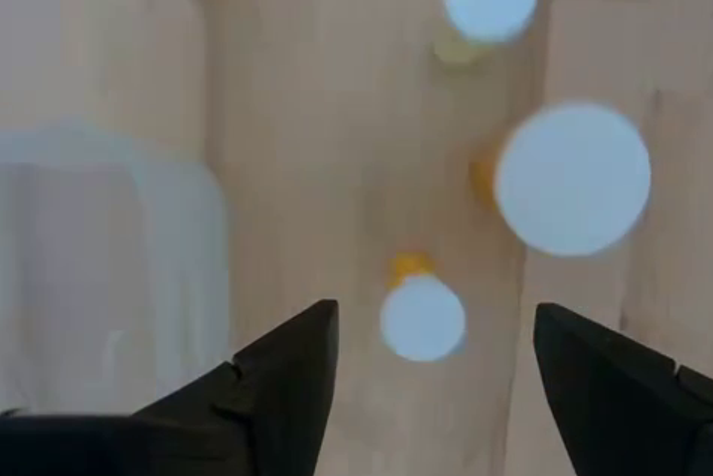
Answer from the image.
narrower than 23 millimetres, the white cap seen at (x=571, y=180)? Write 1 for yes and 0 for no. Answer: 0
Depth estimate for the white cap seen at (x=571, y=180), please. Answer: Approximately 147 millimetres
